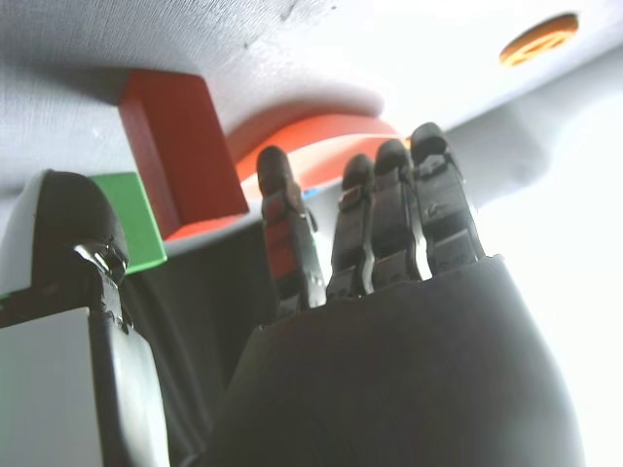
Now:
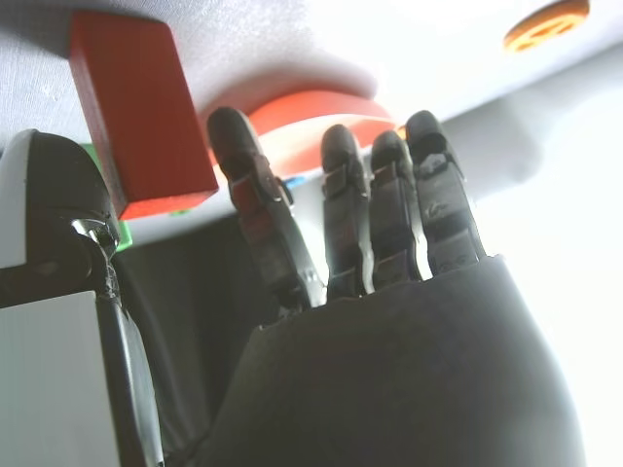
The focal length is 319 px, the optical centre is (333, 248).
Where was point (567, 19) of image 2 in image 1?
[557, 35]
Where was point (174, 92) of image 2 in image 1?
[209, 132]
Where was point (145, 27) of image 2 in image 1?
[183, 78]
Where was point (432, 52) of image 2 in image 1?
[432, 73]
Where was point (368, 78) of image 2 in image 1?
[375, 99]
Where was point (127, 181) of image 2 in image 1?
[174, 209]
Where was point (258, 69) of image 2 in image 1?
[275, 101]
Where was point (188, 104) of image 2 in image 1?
[221, 138]
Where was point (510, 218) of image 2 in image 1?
[520, 220]
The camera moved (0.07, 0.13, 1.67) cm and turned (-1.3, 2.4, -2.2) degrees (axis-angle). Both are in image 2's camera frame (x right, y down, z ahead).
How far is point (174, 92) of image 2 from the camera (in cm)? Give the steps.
Same point in image 1: (209, 132)
Lens distortion: small
With the camera's turn undone = (209, 132) rotated by (1.3, -2.4, 2.2) degrees = (197, 117)
Parallax in y = 117 − 92 = 25 px
Pixels from centre = 117 − 248 = -131 px
Depth = (focal length × move down − pixels from centre × move ahead) ÷ parallax = (319 × 0.13 − (-131) × 1.67) ÷ 25 = (41.47 − (-218.77)) ÷ 25 = 260.24 ÷ 25 = 10.4 cm
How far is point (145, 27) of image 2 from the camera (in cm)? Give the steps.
Same point in image 1: (183, 78)
Lens distortion: small
With the camera's turn undone = (183, 78) rotated by (1.3, -2.4, 2.2) degrees = (171, 59)
Parallax in y = 59 − 27 = 32 px
Pixels from centre = 59 − 248 = -189 px
Depth = (focal length × move down − pixels from centre × move ahead) ÷ parallax = (319 × 0.13 − (-189) × 1.67) ÷ 32 = (41.47 − (-315.63)) ÷ 32 = 357.1 ÷ 32 = 11.2 cm
